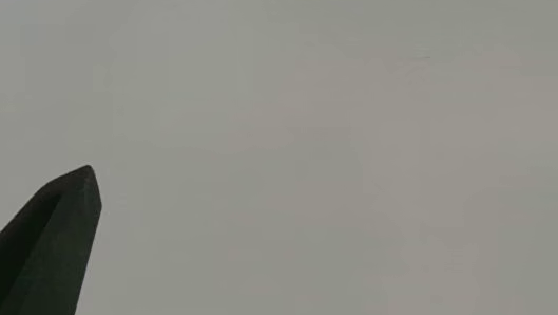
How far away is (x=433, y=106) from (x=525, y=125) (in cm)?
3.8

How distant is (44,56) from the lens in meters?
0.330

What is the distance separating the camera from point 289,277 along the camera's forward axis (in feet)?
0.726

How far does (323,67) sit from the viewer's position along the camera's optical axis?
0.310 metres

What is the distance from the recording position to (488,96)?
0.287 m

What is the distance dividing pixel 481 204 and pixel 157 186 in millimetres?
119

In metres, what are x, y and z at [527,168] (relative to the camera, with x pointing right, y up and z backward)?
(0.094, -0.004, -0.253)

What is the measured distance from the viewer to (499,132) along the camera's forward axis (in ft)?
0.887

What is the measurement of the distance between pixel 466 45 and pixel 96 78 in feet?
0.560

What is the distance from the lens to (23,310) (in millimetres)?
87

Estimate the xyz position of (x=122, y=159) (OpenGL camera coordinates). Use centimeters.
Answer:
(-6.1, -0.1, -27.1)

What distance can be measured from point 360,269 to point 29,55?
20.2 cm

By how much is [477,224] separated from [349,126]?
0.228 ft

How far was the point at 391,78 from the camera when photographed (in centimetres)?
30.2

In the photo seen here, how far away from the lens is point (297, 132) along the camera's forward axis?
0.277 m

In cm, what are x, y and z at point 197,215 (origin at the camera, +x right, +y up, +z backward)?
(-2.9, -2.1, -24.5)

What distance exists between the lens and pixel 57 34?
1.130ft
